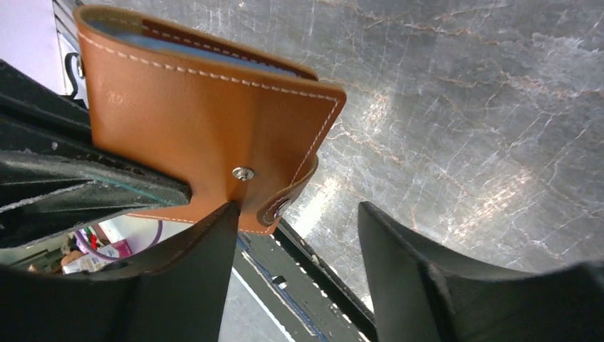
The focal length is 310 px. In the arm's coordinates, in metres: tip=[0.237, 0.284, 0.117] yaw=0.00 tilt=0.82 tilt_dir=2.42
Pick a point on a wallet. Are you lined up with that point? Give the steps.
Wallet: at (219, 113)
Going straight down, the gripper lands at: (298, 207)
Offset right in the picture ~ 0.000 m
Offset up in the picture ~ 0.052 m
Picture right, in the arm's axes = (cos(yaw), sin(yaw)) = (cos(0.00), sin(0.00)) = (1.000, 0.000)
Picture up, in the arm's axes = (-sin(yaw), cos(yaw)) = (0.000, 1.000)
Move = offset right * picture right + offset up * picture up = 0.000 * (1.000, 0.000) + 0.052 * (0.000, 1.000) = (0.000, 0.052) m
New position = tip + move = (0.237, 0.284) + (0.000, 0.052) = (0.237, 0.336) m
Distance to move = sqrt(0.000**2 + 0.052**2) = 0.052 m
Lined up (within 0.02 m)? 0.052 >= 0.02, so no
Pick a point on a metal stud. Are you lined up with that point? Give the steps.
Metal stud: at (242, 172)
Going straight down, the gripper lands at: (298, 207)
Offset right in the picture ~ -0.008 m
Offset up in the picture ~ 0.025 m
Picture right, in the arm's axes = (cos(yaw), sin(yaw)) = (cos(0.00), sin(0.00)) = (1.000, 0.000)
Picture up, in the arm's axes = (-sin(yaw), cos(yaw)) = (0.000, 1.000)
Move = offset right * picture right + offset up * picture up = -0.008 * (1.000, 0.000) + 0.025 * (0.000, 1.000) = (-0.008, 0.025) m
New position = tip + move = (0.237, 0.284) + (-0.008, 0.025) = (0.229, 0.309) m
Distance to move = sqrt((-0.008)**2 + 0.025**2) = 0.026 m
Lined up (within 0.02 m)? 0.026 >= 0.02, so no
